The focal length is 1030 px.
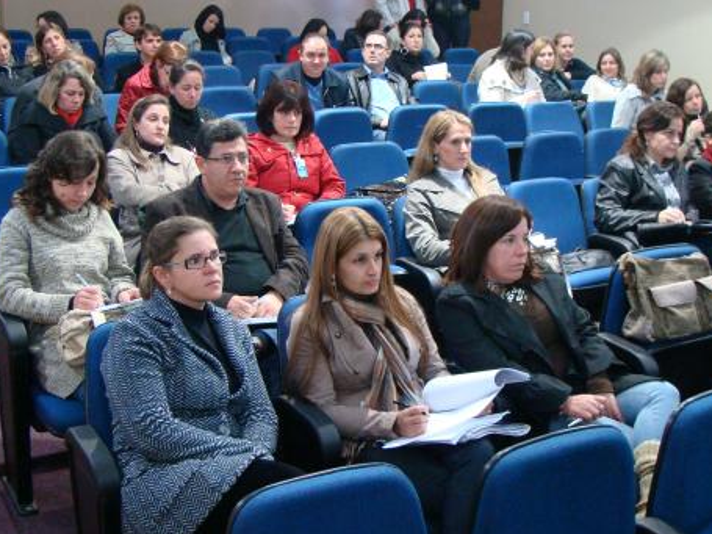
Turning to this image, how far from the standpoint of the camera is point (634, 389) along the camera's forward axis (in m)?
3.19

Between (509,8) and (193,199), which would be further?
(509,8)

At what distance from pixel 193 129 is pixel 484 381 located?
296 cm

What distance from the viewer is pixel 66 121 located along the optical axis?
16.9 ft

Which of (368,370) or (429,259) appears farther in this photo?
(429,259)

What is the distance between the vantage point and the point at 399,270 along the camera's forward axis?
160 inches

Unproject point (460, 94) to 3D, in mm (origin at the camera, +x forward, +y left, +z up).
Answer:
(7478, -759, 1244)

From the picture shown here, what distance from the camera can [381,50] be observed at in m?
6.80

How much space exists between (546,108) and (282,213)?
11.5 feet

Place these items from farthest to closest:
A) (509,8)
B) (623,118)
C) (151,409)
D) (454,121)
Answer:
(509,8) → (623,118) → (454,121) → (151,409)

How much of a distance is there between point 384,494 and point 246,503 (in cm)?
28

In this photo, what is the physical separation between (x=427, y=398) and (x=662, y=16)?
25.5 ft

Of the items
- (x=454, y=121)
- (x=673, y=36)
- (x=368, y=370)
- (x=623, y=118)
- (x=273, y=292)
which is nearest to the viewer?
(x=368, y=370)

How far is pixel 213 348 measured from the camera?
267 centimetres

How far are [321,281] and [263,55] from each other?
7.04 metres

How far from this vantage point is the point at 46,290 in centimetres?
339

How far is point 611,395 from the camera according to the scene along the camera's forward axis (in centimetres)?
312

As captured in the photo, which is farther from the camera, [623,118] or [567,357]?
[623,118]

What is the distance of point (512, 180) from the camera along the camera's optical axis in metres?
6.21

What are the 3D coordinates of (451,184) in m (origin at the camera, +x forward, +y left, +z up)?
(4.34, -0.40, 0.35)

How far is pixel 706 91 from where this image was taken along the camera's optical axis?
9285 mm

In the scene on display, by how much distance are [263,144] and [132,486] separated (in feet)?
8.43

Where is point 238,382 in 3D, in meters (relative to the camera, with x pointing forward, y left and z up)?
(2.70, 0.30, -0.30)
